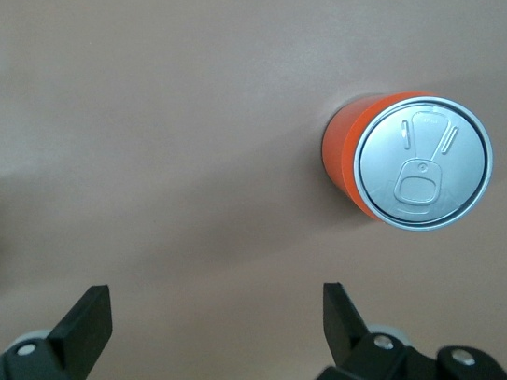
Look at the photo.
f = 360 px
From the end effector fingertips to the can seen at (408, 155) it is thirty-five centimetres.
